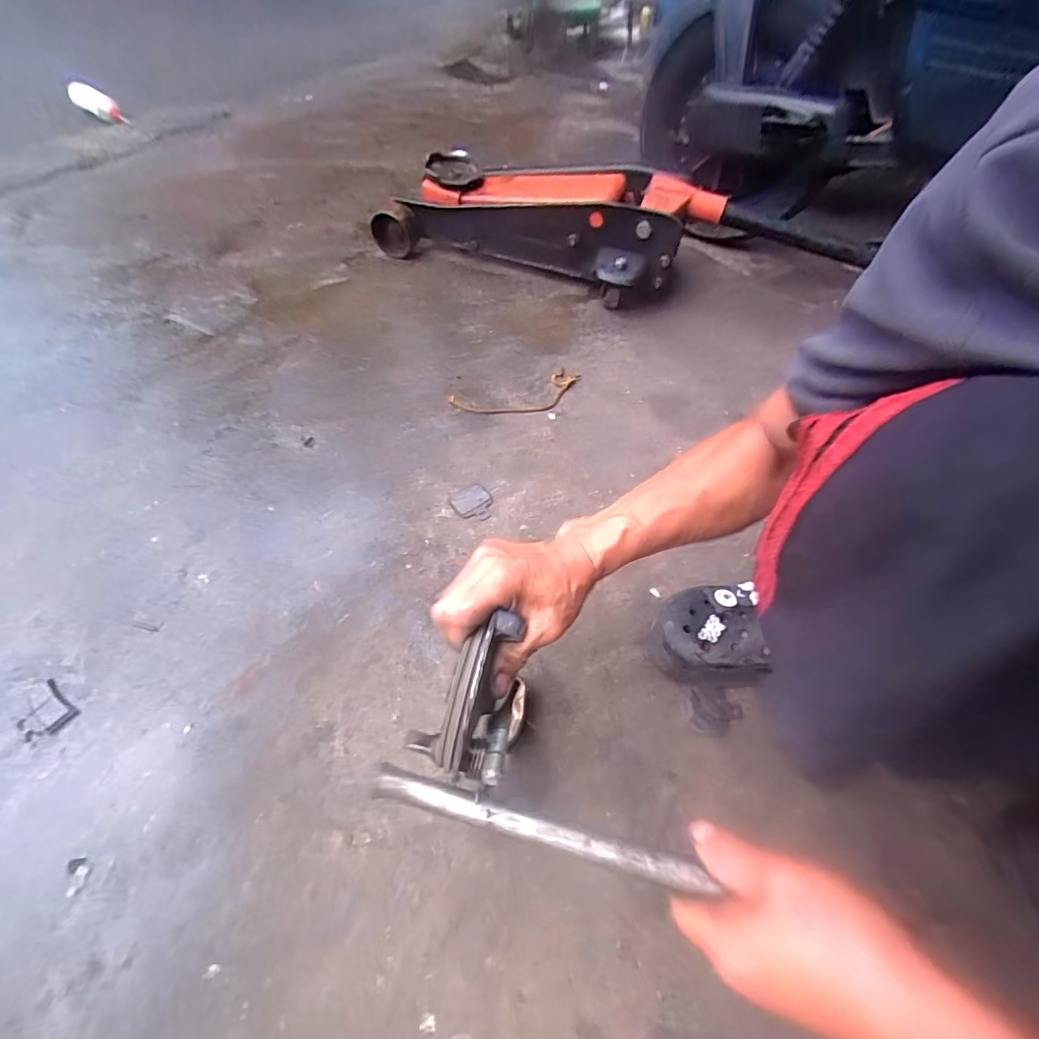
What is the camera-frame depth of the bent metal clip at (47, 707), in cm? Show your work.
Edges: (22, 736), (69, 698)
Real size across the line of sight ≈ 5.7 cm
Apparent size = sqrt((69 - 22)^2 + (736 - 698)^2) = 60 px
Focal length ≈ 470 px
Depth = focal length * real size / apparent size = 470 * 5.7 / 60 = 44.6 cm
